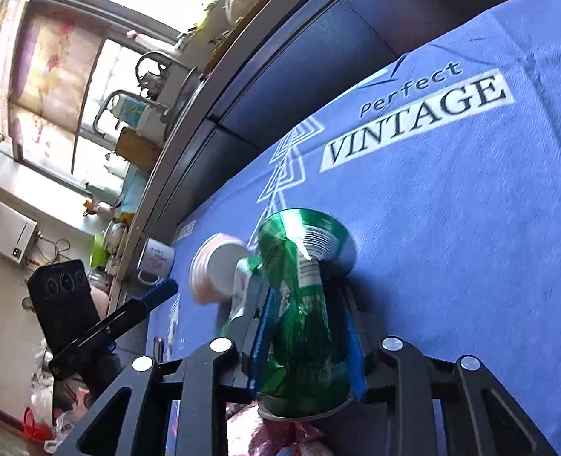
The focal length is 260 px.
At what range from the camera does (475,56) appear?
0.395 ft

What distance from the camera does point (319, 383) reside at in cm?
9.3

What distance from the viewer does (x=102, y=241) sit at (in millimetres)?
1518

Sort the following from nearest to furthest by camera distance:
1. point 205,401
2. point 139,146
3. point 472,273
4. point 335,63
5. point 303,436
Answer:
point 205,401 → point 472,273 → point 303,436 → point 335,63 → point 139,146

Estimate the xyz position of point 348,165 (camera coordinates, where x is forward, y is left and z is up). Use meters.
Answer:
(0.207, -0.055, 0.052)

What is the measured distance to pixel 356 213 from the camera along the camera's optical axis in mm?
180

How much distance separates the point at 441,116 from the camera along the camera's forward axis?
0.139 m

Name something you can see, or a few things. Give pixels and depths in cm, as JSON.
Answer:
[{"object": "blue tablecloth", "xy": [494, 230], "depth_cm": 9.4}, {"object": "crushed green can", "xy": [302, 307], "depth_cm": 9.5}, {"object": "white mug", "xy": [155, 260], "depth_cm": 62.1}]

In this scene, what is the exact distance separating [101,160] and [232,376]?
72.73 inches

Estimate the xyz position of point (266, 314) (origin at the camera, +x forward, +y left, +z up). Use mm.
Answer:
(97, 6, -33)

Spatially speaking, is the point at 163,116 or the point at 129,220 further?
the point at 129,220

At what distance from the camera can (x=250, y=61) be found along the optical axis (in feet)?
1.480

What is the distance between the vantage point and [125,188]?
1394 mm

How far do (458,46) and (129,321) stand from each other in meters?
0.337

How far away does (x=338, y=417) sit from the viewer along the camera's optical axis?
0.126 metres

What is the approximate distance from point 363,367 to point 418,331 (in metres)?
0.062

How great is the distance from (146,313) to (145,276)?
0.550 m

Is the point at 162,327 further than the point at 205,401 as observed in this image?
Yes
